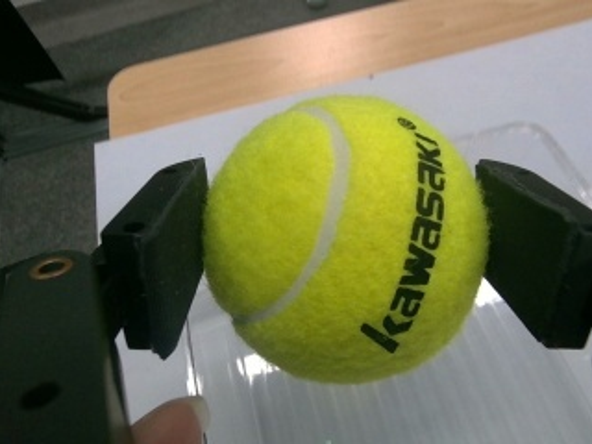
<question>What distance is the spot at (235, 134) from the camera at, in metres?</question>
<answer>Measured from the camera, the spot at (235, 134) is 0.28 metres away.</answer>
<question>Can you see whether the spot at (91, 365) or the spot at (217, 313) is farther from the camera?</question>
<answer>Checking the spot at (91, 365) against the spot at (217, 313), the farther from the camera turns out to be the spot at (217, 313).</answer>
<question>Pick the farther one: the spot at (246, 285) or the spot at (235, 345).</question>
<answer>Measured from the camera, the farther of the spot at (246, 285) and the spot at (235, 345) is the spot at (235, 345).</answer>
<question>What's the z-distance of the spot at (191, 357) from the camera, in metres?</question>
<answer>The spot at (191, 357) sits 0.21 metres from the camera.</answer>
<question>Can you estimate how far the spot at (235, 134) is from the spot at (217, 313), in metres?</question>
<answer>Measured point to point, the spot at (217, 313) and the spot at (235, 134) are 0.13 metres apart.</answer>
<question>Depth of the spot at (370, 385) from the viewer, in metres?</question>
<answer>The distance between the lens and the spot at (370, 385) is 0.19 metres.</answer>
